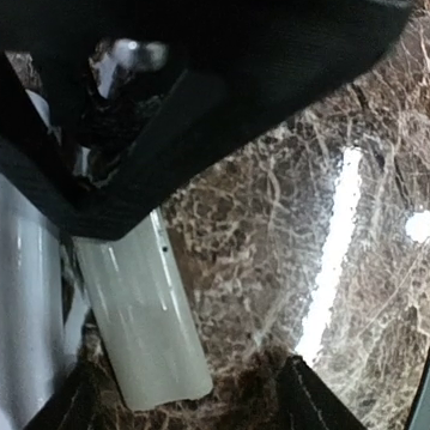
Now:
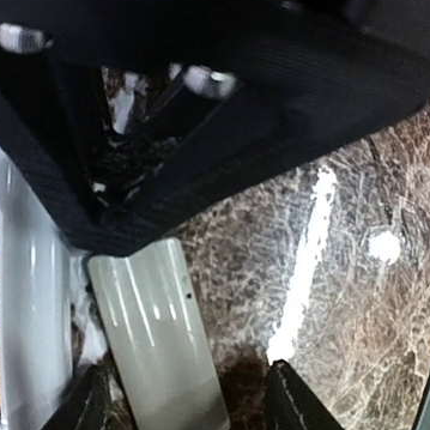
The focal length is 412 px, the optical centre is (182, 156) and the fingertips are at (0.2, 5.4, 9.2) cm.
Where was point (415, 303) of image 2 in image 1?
[413, 255]
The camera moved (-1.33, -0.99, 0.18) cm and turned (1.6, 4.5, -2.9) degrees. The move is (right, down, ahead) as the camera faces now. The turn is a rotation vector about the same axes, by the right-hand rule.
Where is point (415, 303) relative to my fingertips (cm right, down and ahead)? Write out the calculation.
Same point in image 1: (413, 255)
Lens distortion: too large to triangulate
Depth: about 10.4 cm
Right of the camera: about 6.9 cm
Down from the camera: about 4.4 cm
Offset = (right, down, depth) - fingertips = (6.9, 4.4, 10.4) - (0.2, 5.4, 9.2) = (6.7, -1.0, 1.2) cm
If I closed now, would that point be between the fingertips? no
